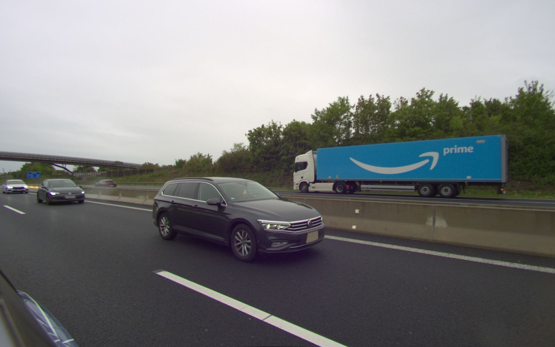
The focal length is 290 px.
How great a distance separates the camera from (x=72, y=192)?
17312 millimetres

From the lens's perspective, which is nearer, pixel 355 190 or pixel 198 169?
pixel 355 190

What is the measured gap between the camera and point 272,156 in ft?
142

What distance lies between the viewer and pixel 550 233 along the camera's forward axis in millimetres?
5159

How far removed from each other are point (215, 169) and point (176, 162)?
1781 centimetres

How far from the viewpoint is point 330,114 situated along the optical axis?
117ft

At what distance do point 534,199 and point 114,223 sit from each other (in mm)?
24176

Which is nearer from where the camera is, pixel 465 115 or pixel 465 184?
pixel 465 184

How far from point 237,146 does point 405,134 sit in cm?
3015

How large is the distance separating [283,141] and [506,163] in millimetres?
31908

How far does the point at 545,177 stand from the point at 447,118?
13320mm

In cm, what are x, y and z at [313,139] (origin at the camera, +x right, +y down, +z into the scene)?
(500, -405, 3622)

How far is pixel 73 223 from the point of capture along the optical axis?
9.86 metres

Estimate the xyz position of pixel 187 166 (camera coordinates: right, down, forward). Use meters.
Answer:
(-18.62, -1.30, 62.56)

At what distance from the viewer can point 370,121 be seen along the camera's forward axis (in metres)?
33.6

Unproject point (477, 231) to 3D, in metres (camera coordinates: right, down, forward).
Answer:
(4.16, 1.17, 5.86)

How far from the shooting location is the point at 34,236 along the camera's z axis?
25.0 ft

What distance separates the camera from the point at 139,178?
70.5 metres

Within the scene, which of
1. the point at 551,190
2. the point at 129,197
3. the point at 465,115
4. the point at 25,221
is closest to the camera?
the point at 25,221

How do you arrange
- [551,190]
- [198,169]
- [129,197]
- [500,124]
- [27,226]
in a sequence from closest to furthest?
1. [27,226]
2. [129,197]
3. [551,190]
4. [500,124]
5. [198,169]

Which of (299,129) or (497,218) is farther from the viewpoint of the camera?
(299,129)

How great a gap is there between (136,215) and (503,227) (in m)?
11.8

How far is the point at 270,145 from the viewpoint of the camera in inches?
1689
